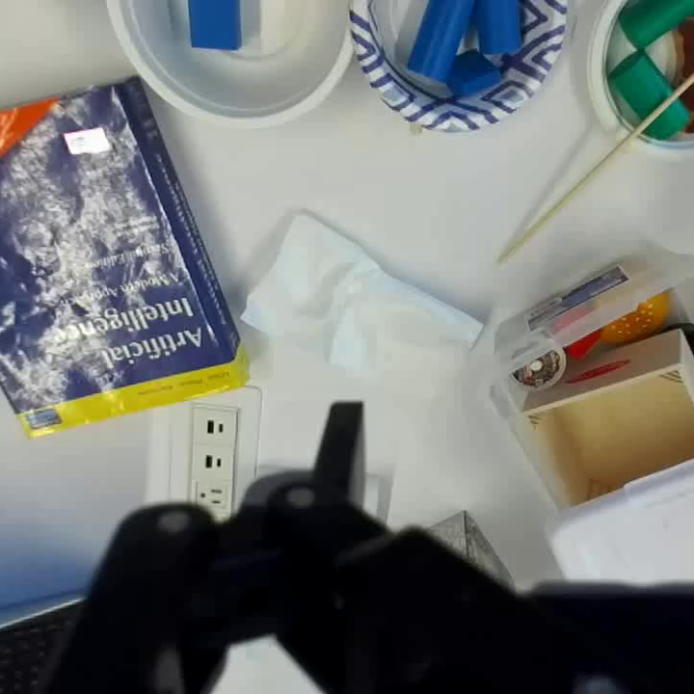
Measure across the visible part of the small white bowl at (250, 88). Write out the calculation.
Physical span ≈ 13.8 cm
Edges: (133, 64), (347, 64)
Apparent span = 347 - 133 = 214 px
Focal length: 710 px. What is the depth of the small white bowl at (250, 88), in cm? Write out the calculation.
Distance = focal length × physical span / apparent span = 710 × 13.8 / 214 = 45.8 cm
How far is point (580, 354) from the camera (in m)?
0.612
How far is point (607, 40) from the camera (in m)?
0.505
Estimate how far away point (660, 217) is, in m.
0.585
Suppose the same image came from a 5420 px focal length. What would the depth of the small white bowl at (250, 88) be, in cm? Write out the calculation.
Distance = focal length × physical span / apparent span = 5420 × 13.8 / 214 = 349.5 cm
